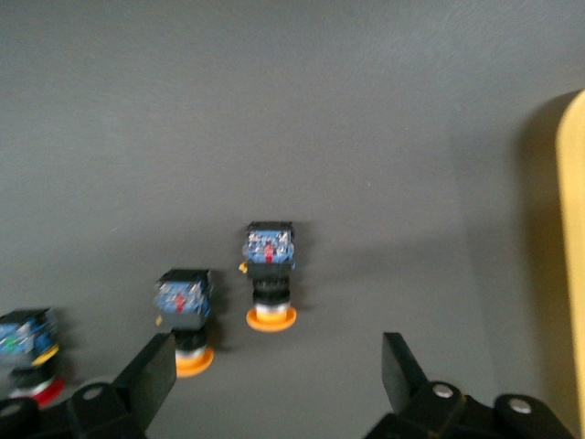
Q: Say the depth of pixel (446, 26).
A: About 0.237 m from the camera.
Q: How far does pixel (261, 152) lie from the point of view of this shot?
A: Around 0.263 m.
Q: camera to pixel (96, 423) distance pls
A: Somewhere near 0.087 m.
Q: Check: pixel (271, 216) nearer than 0.47 m to camera? (yes/no)
A: yes
Q: Give the depth of pixel (523, 243) relative to the camera.
A: I'd say 0.274 m.
Q: Is the separation between pixel (183, 370) and the camera under 0.2 m? (yes/no)
A: no
Q: What's the distance from my viewpoint to pixel (52, 295)?
A: About 0.299 m from the camera.
Q: I'd like to know the distance between pixel (52, 295) and pixel (96, 423).
A: They're about 0.265 m apart.
